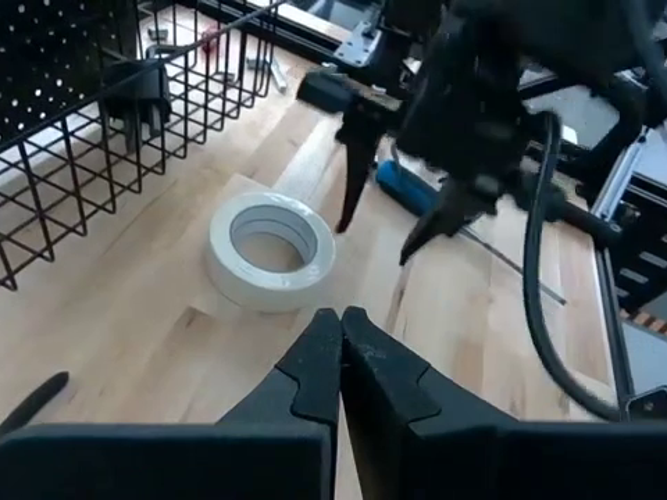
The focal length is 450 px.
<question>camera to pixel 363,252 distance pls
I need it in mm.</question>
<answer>Estimated at 478 millimeters.</answer>
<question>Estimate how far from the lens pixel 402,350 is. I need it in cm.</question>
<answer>Around 8.2 centimeters.</answer>
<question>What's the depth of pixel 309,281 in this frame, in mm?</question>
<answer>It's about 385 millimeters away.</answer>
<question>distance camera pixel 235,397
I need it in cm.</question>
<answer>33.2 centimeters from the camera.</answer>
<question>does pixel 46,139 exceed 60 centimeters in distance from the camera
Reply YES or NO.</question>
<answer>NO.</answer>
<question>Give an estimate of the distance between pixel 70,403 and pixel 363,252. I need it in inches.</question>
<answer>It's about 11.8 inches.</answer>
